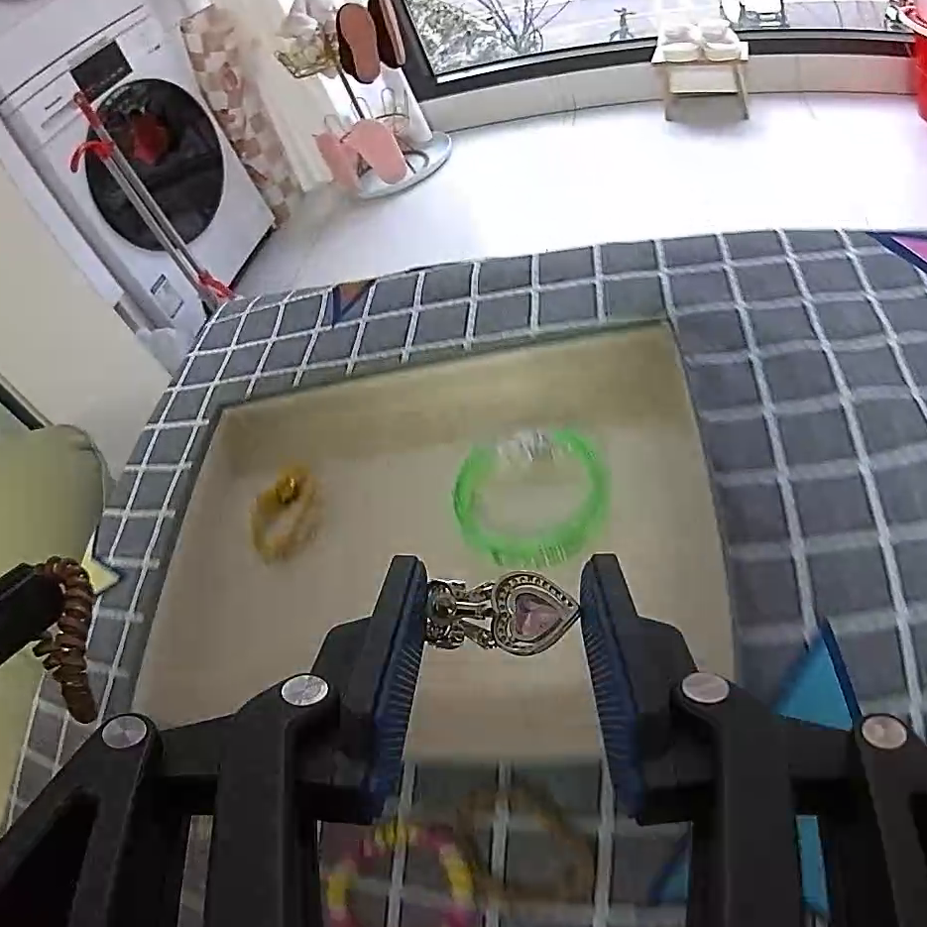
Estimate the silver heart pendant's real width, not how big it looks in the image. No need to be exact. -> around 2 cm
